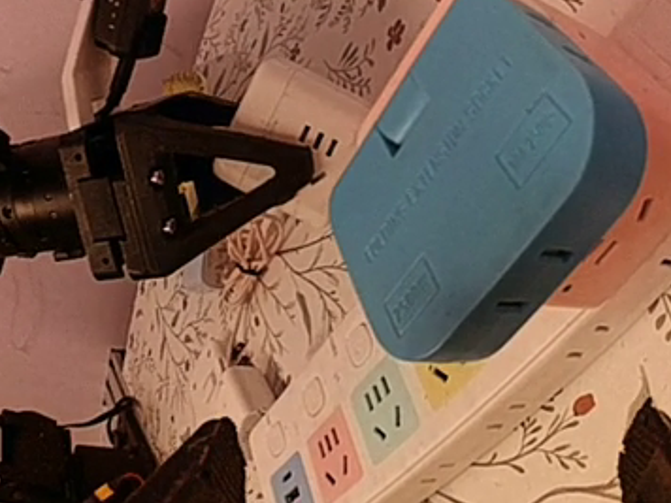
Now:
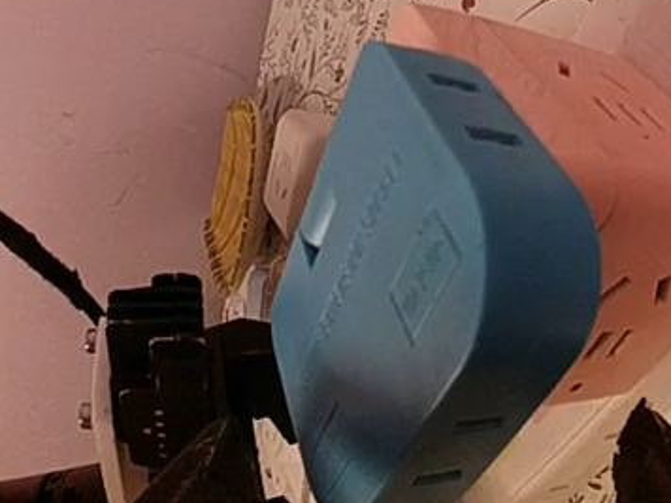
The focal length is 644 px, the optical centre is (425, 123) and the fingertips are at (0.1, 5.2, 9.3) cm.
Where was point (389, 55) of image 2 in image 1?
out of view
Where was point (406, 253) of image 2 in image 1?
[514, 126]
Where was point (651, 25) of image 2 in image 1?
[638, 18]
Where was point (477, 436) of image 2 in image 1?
[548, 268]
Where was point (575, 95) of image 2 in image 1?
[596, 52]
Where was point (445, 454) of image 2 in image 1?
[522, 283]
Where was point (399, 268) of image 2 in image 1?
[505, 137]
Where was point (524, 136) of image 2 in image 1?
[591, 60]
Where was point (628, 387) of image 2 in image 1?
[599, 301]
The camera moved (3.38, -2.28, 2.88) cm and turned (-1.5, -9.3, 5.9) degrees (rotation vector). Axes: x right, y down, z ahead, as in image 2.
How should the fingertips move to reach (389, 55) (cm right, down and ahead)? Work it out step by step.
In image 1: out of view, so can't triangulate
Depth by eye ≈ 9.0 cm
Right of the camera = (x - centre x) × depth / focal length = (389 - 425) × 9.0 / 644 = -0.5 cm
Down from the camera = (y - centre y) × depth / focal length = (55 - 123) × 9.0 / 644 = -1.0 cm
From the fingertips = (right, down, depth) - fingertips = (-0.5, -1.0, 9.0) - (0.1, 5.2, 9.3) = (-0.6, -6.2, -0.3) cm
Between the fingers? no
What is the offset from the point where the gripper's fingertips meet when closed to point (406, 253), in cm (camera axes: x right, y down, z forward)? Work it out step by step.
In image 1: (514, 126)
Lens distortion: small
With the camera's turn undone = (514, 126) rotated by (1.5, 9.3, -5.9) degrees = (623, 94)
Parallax in x = 623 - 406 = 217 px
Pixels from centre = 623 - 425 = 198 px
Depth = (focal length × move right - pixels from centre × move ahead) / parallax = (644 × 3.38 - 198 × 2.88) / 217 = (2176.72 - 570.24) / 217 = 1606.48 / 217 = 7.4 cm
Right of the camera = (x - centre x) × depth / focal length = (406 - 425) × 7.4 / 644 = -0.2 cm
Down from the camera = (y - centre y) × depth / focal length = (253 - 123) × 7.4 / 644 = 1.5 cm
From the fingertips = (right, down, depth) - fingertips = (-0.2, 1.5, 7.4) - (0.1, 5.2, 9.3) = (-0.3, -3.7, -1.9) cm
Between the fingers? no
